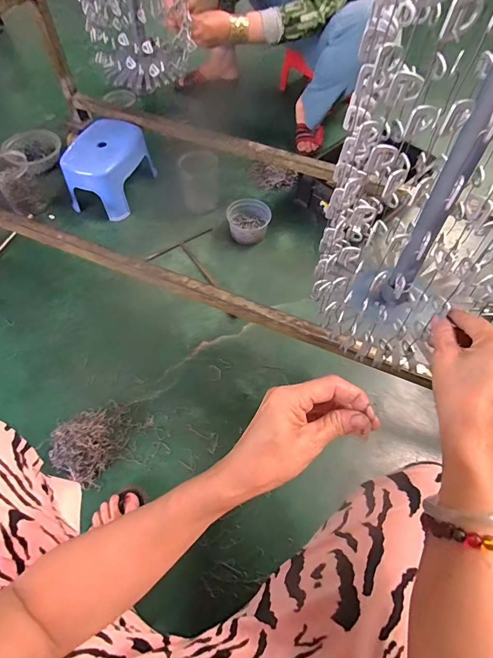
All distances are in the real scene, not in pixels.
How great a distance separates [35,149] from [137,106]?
425 mm

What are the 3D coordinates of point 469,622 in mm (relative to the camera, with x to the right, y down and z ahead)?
(157, 207, 256)

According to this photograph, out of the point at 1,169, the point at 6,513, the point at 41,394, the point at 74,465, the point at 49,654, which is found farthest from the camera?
the point at 1,169

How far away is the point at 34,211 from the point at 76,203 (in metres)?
0.123

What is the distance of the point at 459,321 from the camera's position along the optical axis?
336 mm

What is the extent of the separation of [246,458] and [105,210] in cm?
93.0

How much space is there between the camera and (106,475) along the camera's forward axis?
0.685 meters

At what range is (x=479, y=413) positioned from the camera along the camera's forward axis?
0.938 feet

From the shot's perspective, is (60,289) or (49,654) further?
(60,289)

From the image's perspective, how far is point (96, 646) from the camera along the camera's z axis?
39.3cm

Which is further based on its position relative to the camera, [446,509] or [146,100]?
[146,100]

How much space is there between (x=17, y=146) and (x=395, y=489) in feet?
4.351

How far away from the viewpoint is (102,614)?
0.290 m

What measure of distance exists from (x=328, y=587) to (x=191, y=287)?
527mm

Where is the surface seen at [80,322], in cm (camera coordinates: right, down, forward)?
(-39.4, -1.6, 86.1)

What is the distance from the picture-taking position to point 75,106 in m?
1.093

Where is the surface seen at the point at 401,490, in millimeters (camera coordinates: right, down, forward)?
(182, 188, 423)

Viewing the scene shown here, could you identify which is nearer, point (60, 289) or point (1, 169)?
point (60, 289)

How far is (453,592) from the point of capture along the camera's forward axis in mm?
267

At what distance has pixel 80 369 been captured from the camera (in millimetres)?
792

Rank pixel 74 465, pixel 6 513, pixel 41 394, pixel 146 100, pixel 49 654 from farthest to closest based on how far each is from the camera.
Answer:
pixel 146 100
pixel 41 394
pixel 74 465
pixel 6 513
pixel 49 654

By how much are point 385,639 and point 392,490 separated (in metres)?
0.140

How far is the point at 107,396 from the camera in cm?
76.2
